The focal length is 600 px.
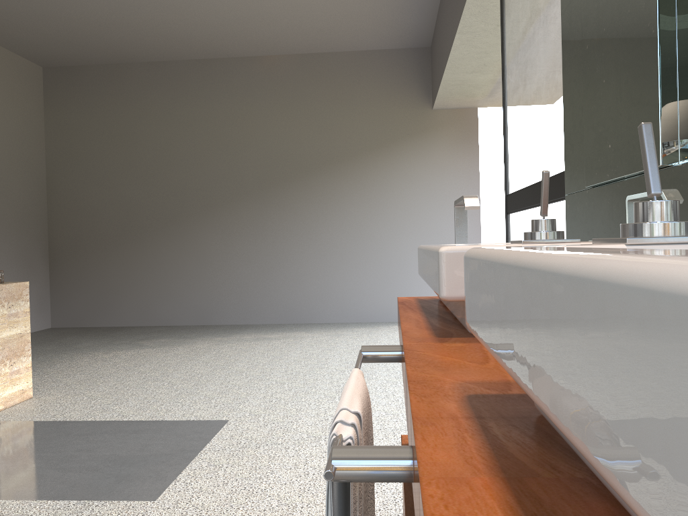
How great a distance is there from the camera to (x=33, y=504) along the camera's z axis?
2051 millimetres

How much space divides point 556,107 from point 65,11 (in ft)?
14.1

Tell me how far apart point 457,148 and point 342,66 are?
156 centimetres

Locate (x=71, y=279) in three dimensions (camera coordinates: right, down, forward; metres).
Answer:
(-3.14, 0.32, 6.86)

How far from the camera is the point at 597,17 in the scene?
130cm

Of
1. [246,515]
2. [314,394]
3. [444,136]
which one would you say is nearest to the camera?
[246,515]

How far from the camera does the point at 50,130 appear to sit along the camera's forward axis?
22.5 ft

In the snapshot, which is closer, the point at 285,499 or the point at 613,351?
the point at 613,351

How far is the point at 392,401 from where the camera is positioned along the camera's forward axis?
326cm

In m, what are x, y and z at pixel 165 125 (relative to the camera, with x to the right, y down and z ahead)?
(-2.02, -1.43, 6.75)

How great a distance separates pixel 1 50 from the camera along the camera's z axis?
20.1ft

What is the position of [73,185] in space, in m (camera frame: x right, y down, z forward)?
(-3.10, -0.77, 6.84)

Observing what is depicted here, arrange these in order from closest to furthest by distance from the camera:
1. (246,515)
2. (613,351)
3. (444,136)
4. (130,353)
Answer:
(613,351)
(246,515)
(130,353)
(444,136)

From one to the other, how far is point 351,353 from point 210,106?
3513mm

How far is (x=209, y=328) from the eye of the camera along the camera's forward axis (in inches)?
255

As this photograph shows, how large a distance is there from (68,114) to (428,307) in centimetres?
659

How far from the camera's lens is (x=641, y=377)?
181 millimetres

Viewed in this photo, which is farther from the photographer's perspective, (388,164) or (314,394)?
(388,164)

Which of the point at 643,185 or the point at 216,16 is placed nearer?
the point at 643,185

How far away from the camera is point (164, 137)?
6.75m

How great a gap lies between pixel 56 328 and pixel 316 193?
3334 millimetres

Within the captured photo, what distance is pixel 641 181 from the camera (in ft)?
3.73

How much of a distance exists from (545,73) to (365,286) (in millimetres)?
3290
